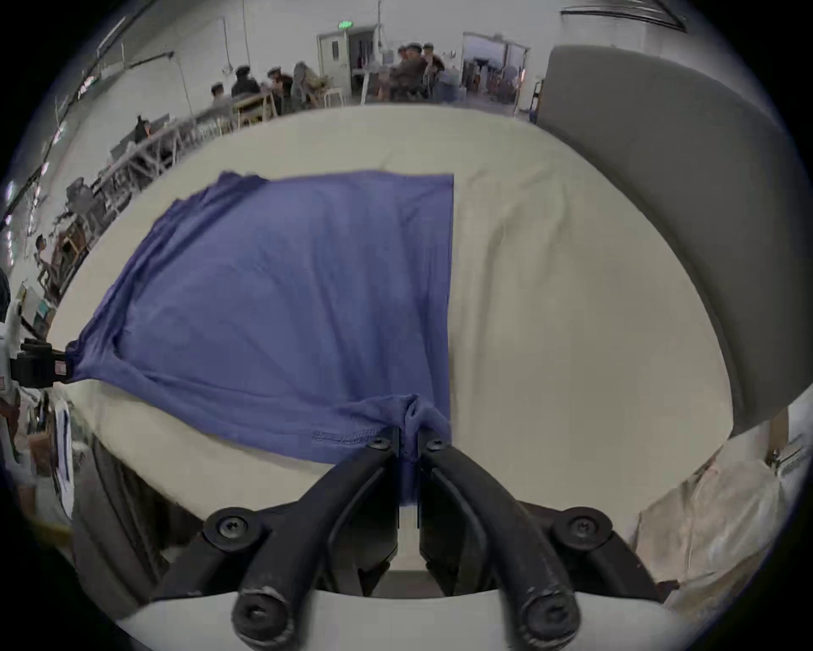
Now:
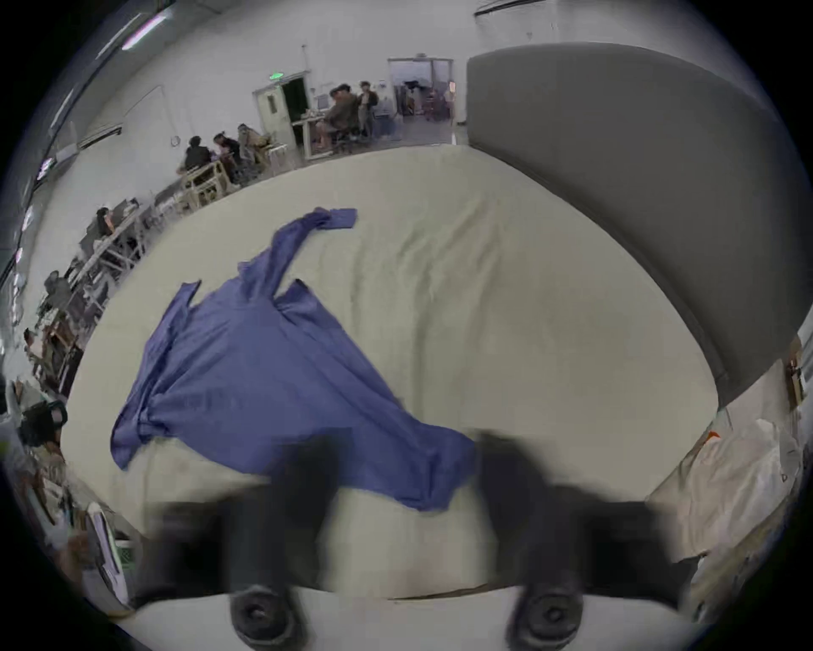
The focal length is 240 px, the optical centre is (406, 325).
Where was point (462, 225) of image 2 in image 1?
[528, 178]
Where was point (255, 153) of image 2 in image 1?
[308, 93]
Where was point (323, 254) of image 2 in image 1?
[381, 166]
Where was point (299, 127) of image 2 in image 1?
[359, 77]
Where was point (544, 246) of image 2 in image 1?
[605, 222]
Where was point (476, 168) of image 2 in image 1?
[542, 143]
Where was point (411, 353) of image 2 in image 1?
[473, 265]
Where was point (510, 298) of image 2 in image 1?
[575, 250]
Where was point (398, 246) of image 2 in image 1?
[463, 176]
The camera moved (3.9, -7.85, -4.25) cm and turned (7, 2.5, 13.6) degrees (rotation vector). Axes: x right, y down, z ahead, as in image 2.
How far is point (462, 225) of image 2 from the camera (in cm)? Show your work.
In image 1: (528, 178)
Lens distortion: too large to triangulate
Estimated depth ≈ 46.4 cm
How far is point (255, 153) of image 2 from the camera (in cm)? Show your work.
In image 1: (308, 93)
Lens distortion: too large to triangulate
Estimated depth ≈ 324.4 cm
